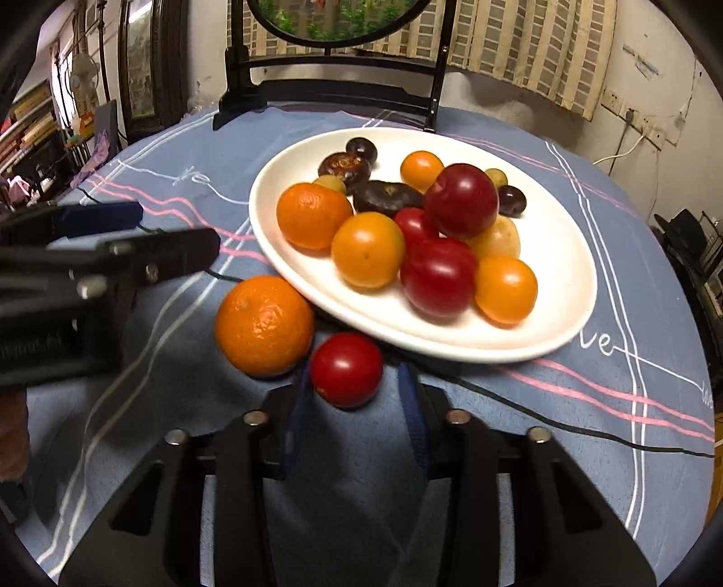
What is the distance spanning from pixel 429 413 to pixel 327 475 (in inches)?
2.10

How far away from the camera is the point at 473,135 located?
0.341 metres

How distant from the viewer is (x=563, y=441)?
10.0 centimetres

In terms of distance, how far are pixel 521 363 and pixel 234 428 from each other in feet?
0.458

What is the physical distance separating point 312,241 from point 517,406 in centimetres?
13.8

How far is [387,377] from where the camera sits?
125mm

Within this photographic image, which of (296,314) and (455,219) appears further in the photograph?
(455,219)

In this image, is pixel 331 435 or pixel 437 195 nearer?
pixel 331 435

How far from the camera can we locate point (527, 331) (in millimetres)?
129

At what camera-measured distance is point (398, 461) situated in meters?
0.102

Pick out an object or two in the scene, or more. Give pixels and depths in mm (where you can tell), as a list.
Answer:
- small red fruit (347, 369): 104 mm
- thin black cable (588, 434)
- white oval plate (565, 253): 170 mm
- blue striped cloth (592, 472)

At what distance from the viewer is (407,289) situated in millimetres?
132

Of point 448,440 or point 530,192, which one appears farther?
point 530,192

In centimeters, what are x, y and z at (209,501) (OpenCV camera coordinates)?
(-6.5, 9.0, 8.3)

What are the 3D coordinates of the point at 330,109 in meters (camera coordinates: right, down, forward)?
(-0.044, -0.304, 0.381)

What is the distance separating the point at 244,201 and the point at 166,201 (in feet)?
0.271

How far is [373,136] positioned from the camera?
24.4 centimetres

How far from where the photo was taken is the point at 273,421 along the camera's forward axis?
7.7 cm
